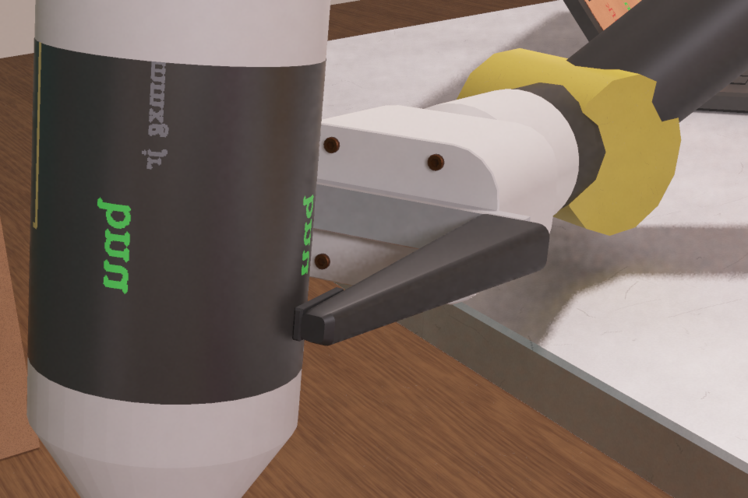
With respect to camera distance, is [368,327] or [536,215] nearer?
[368,327]

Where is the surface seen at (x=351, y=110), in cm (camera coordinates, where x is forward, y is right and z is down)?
(79.5, -1.4, -8.7)

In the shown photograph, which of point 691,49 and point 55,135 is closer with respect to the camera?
point 55,135

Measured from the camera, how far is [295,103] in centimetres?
25.4

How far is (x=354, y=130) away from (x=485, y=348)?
0.149 m

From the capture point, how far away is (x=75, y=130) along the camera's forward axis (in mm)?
247

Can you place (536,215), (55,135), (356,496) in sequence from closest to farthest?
(55,135)
(536,215)
(356,496)

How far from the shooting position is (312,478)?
1.736m

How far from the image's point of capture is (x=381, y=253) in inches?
15.11

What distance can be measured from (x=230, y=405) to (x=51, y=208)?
0.177ft

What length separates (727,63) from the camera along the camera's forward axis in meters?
0.531

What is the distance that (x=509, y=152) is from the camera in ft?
1.262

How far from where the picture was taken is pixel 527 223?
1.159 ft

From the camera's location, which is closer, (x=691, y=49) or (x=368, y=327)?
(x=368, y=327)

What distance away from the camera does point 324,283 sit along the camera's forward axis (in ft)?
7.799

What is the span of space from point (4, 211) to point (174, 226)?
275.1 cm

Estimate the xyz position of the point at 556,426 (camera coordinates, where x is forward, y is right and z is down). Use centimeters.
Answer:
(183.2, 26.4, 25.6)

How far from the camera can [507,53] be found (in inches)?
22.43

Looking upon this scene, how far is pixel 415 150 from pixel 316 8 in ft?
0.400

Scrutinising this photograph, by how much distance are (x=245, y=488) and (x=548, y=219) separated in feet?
0.562

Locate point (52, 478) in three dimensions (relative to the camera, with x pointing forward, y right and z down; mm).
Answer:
(1774, -449, 321)

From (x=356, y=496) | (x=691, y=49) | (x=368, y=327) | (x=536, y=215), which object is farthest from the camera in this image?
(x=356, y=496)

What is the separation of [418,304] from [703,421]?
0.504 feet
